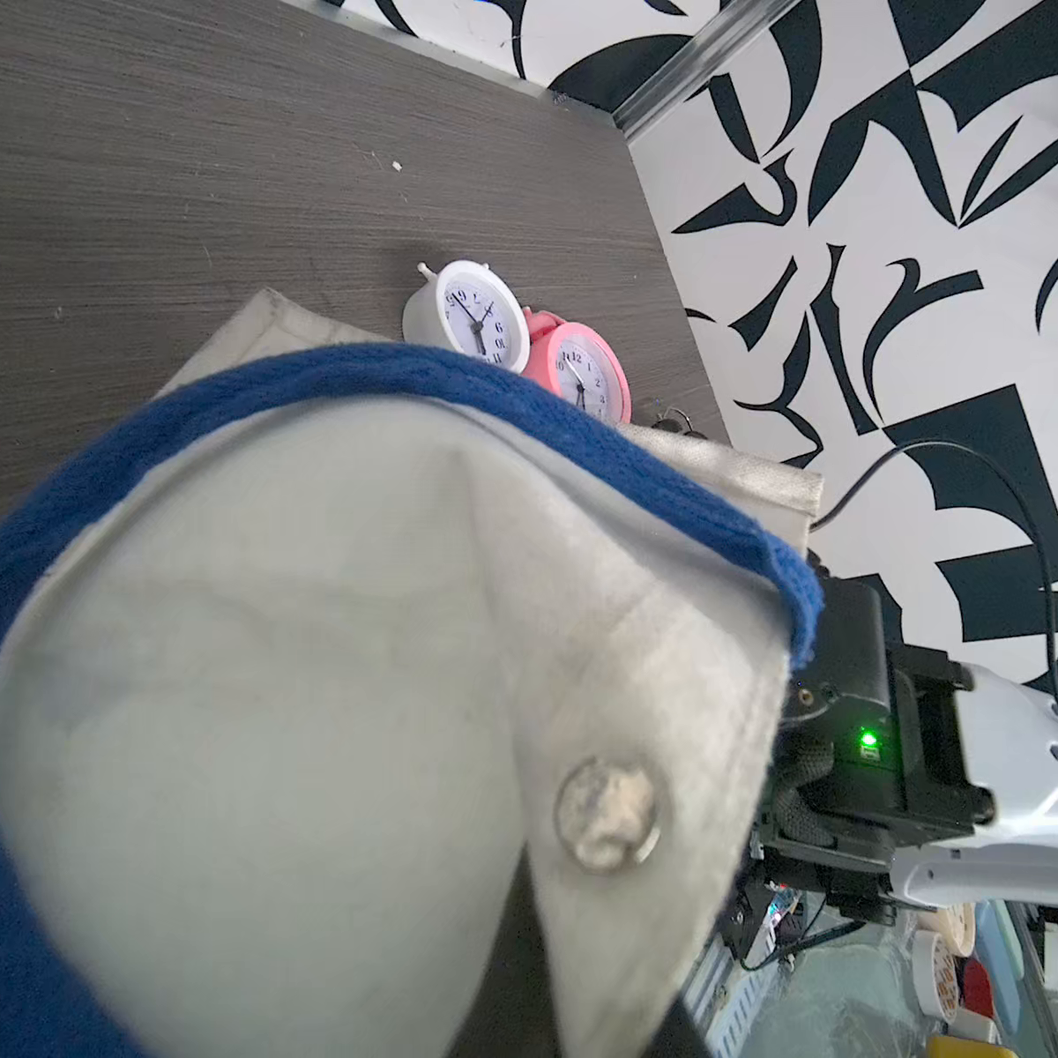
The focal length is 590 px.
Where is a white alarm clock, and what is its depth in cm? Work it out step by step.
Location: (465, 317)
Edges: (414, 294), (526, 326)
Size in the image = √((526 − 414)² + (326 − 294)²) = 116 px
True size ≈ 8.6 cm
Depth = focal length × true size / size in the image = 590 × 8.6 / 116 = 43.7 cm
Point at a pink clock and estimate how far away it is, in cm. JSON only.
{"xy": [571, 361], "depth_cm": 50.0}
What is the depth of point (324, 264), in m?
0.395
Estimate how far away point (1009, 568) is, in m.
0.667
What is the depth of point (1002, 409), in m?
0.635
